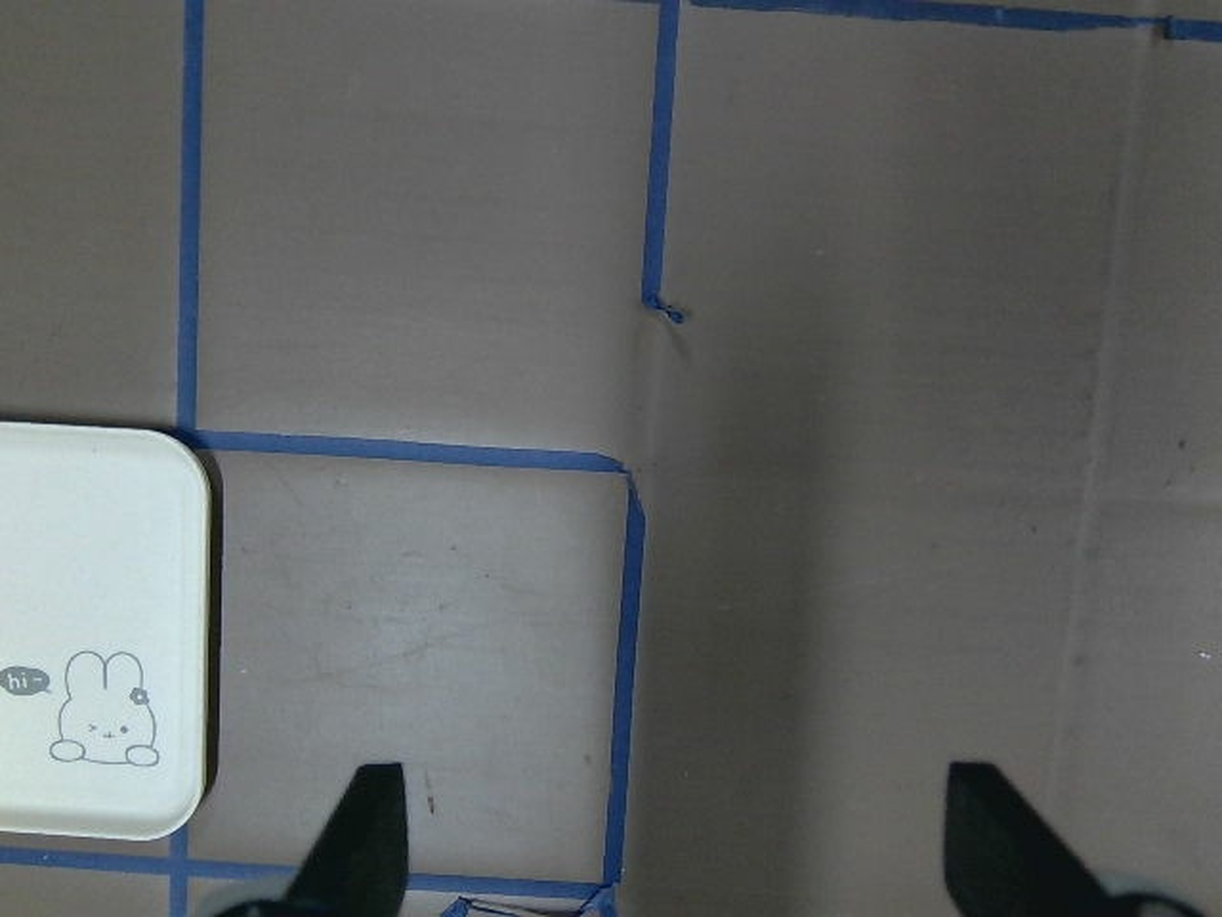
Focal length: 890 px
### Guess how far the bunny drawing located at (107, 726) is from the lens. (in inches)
19.0 inches

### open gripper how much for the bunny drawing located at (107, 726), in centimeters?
4.7 centimeters

